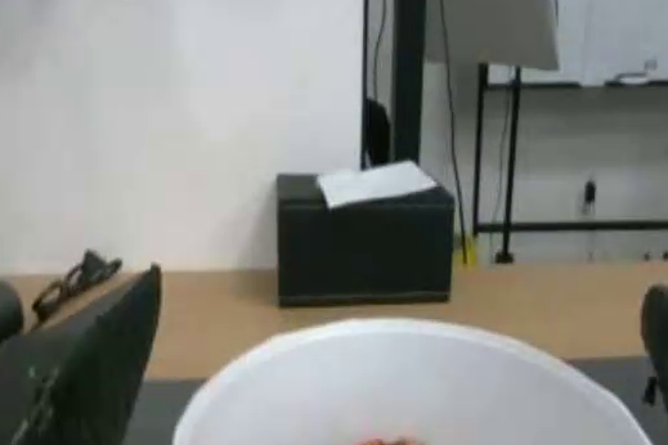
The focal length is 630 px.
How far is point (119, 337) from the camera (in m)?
0.112
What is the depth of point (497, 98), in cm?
313.6
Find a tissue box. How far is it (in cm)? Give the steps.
Position in the image: (382, 251)
Endpoints: (278, 240), (453, 240)
Size in pixels = 453 - 278 = 175 px
Actual size ~ 19.9 cm
Depth = focal length * actual size / size in pixels = 630 * 19.9 / 175 = 71.6 cm
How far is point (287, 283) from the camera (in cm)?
70.9
